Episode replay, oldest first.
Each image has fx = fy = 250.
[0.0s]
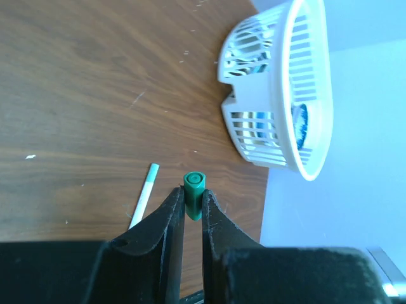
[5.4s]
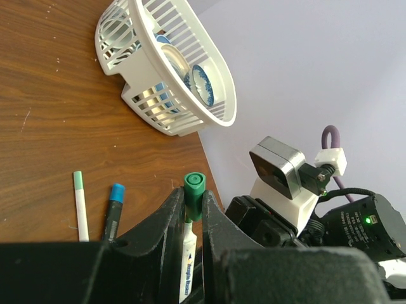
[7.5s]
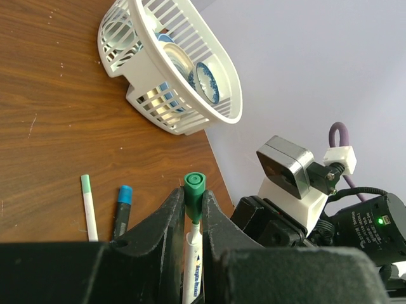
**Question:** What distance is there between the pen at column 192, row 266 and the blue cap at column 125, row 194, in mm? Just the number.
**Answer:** 306

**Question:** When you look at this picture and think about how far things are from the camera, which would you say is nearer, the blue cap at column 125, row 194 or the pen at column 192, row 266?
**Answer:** pen

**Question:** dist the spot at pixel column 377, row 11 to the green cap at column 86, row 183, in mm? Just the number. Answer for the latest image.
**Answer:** 774

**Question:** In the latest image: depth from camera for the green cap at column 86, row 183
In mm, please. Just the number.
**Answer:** 396

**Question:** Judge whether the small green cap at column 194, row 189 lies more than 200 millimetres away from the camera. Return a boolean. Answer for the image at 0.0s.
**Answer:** False

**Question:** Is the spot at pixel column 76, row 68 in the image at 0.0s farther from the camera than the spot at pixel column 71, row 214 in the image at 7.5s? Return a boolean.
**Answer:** False

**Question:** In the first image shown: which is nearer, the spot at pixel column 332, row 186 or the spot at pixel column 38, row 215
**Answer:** spot at pixel column 38, row 215

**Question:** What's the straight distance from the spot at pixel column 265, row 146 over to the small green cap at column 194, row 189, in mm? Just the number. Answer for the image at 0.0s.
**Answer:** 420

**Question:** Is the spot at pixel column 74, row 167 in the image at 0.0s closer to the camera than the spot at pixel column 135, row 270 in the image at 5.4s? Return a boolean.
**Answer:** False

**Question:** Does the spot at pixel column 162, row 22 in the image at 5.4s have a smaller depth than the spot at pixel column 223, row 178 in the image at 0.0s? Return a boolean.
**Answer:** False

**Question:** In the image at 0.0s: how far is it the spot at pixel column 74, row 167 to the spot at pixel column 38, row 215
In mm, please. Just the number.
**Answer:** 64

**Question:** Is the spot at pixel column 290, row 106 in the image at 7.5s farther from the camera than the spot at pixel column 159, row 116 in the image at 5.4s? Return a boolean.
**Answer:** True

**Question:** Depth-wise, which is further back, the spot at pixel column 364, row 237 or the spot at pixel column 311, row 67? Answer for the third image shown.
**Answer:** spot at pixel column 311, row 67

